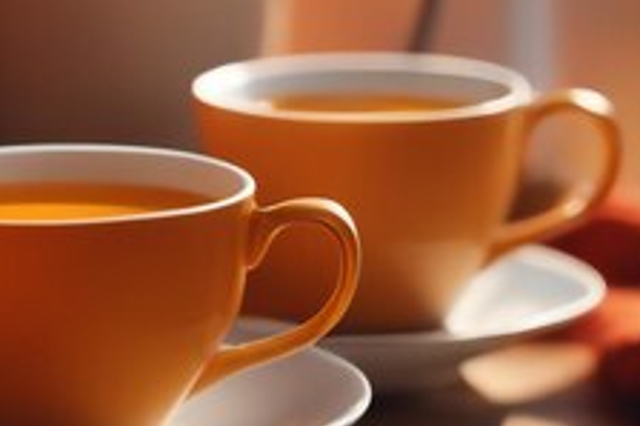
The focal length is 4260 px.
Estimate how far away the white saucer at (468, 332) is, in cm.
117.4
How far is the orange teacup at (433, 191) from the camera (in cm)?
115.2
